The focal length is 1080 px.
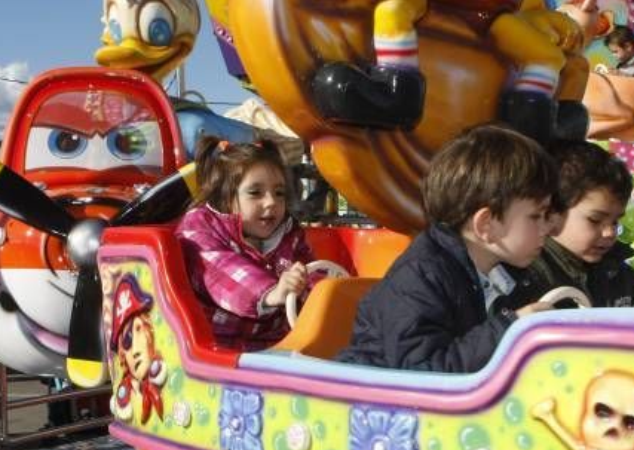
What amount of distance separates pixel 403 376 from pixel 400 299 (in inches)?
5.7

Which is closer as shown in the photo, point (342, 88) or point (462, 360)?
point (462, 360)

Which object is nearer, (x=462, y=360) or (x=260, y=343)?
(x=462, y=360)

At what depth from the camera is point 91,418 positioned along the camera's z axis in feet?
17.4

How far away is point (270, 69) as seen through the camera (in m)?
2.91

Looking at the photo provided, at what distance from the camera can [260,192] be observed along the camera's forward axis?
9.11 ft

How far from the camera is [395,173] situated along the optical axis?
315 cm

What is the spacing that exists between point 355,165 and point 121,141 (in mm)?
1595

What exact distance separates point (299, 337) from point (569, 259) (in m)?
0.65

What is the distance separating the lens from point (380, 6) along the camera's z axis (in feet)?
9.73

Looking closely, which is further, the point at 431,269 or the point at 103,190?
the point at 103,190

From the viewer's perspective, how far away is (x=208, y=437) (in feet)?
7.43

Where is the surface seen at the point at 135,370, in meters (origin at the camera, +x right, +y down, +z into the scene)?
(-0.43, 0.34, 2.57)

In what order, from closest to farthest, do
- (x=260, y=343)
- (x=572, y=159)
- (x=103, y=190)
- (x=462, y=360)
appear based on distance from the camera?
(x=462, y=360) < (x=572, y=159) < (x=260, y=343) < (x=103, y=190)

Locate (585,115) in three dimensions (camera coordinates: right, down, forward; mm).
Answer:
(902, -369, 3618)

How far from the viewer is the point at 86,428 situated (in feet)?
16.8

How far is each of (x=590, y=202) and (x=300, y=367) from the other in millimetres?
802

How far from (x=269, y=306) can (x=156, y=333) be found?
28cm

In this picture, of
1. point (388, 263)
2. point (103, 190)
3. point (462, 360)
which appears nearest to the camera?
point (462, 360)

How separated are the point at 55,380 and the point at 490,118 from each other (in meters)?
3.16

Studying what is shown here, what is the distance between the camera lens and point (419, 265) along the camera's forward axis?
6.22ft

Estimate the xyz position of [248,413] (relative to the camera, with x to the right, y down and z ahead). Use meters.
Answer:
(-0.13, 0.37, 2.12)

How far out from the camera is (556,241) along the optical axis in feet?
8.09
